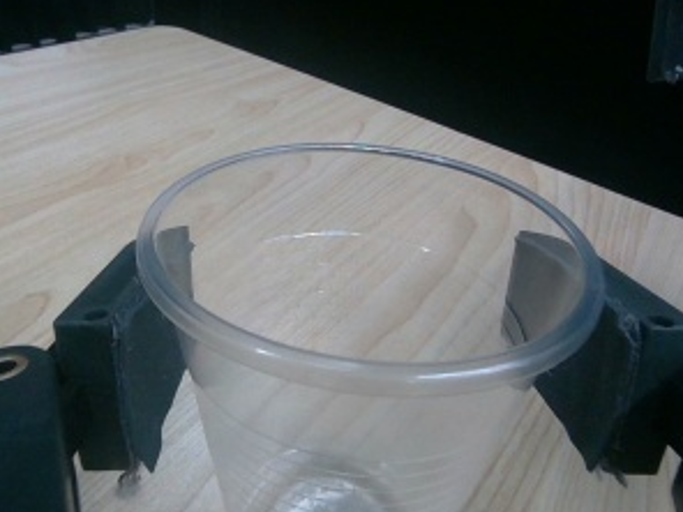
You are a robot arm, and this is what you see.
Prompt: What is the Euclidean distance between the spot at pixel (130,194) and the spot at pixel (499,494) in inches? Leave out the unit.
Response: 8.0

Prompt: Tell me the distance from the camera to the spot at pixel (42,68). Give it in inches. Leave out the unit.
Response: 13.6

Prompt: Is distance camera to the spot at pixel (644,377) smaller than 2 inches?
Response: no

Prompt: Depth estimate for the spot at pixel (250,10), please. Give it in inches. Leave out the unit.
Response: 46.3

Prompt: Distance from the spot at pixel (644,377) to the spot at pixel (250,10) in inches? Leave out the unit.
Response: 50.9

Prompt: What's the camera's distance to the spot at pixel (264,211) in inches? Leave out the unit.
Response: 3.7

